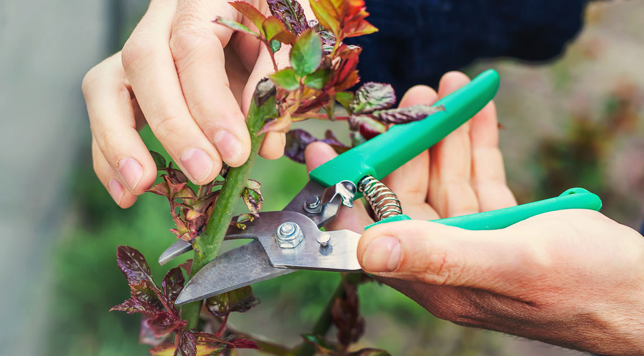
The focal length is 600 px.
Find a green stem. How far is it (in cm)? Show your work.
Pixel: (229, 192)
Edges: (187, 327), (270, 82)
Apparent size = sqrt((270 - 187)**2 + (327 - 82)**2) = 259 px
Actual size ~ 10.5 cm
Depth = focal length * actual size / apparent size = 600 * 10.5 / 259 = 24.3 cm
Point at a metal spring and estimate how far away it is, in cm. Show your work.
Pixel: (380, 198)
Edges: (361, 178), (396, 214)
Apparent size = sqrt((396 - 361)**2 + (214 - 178)**2) = 50 px
Actual size ~ 2.4 cm
Depth = focal length * actual size / apparent size = 600 * 2.4 / 50 = 28.8 cm
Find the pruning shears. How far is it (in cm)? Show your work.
Pixel: (345, 185)
Edges: (159, 262), (580, 188)
Apparent size = sqrt((580 - 159)**2 + (262 - 188)**2) = 427 px
Actual size ~ 20.3 cm
Depth = focal length * actual size / apparent size = 600 * 20.3 / 427 = 28.5 cm
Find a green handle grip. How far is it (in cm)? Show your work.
Pixel: (515, 211)
Edges: (364, 228), (600, 199)
Apparent size = sqrt((600 - 364)**2 + (228 - 199)**2) = 238 px
Actual size ~ 11.2 cm
Depth = focal length * actual size / apparent size = 600 * 11.2 / 238 = 28.2 cm
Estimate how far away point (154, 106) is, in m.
0.265
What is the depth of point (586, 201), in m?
0.288
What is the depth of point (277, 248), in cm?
26.7
